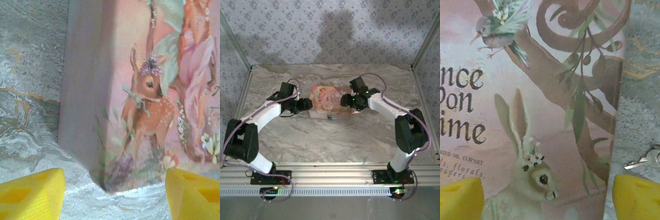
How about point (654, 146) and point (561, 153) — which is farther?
point (654, 146)

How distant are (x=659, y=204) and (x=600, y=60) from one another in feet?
0.195

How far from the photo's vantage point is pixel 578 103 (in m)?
0.099

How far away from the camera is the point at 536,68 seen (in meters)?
0.103

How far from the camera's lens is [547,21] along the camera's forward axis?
100 millimetres

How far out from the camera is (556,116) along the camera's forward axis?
101 mm

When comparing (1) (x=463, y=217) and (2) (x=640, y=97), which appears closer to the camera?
(1) (x=463, y=217)

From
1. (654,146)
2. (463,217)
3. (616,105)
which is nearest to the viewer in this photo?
(463,217)

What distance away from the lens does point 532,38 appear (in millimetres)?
102

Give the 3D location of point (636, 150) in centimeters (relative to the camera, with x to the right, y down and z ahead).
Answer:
(6.6, 3.1, 16.7)

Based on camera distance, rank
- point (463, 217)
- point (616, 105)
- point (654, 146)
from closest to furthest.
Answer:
point (463, 217) → point (616, 105) → point (654, 146)

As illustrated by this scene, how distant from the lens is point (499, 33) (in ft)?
0.351

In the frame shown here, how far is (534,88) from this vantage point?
10.3 centimetres

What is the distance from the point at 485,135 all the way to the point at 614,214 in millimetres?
126

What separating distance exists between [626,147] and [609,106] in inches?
3.38

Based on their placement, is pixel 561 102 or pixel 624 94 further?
pixel 624 94

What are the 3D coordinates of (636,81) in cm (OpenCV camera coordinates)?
(6.6, -2.2, 16.5)

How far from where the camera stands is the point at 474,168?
114 mm

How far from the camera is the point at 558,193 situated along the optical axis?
0.101 m

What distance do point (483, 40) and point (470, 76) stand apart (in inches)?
0.79

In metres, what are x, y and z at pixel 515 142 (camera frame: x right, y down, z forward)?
(-0.017, 0.016, 0.107)

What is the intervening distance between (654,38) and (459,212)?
6.47 inches

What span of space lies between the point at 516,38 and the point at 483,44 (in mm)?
18
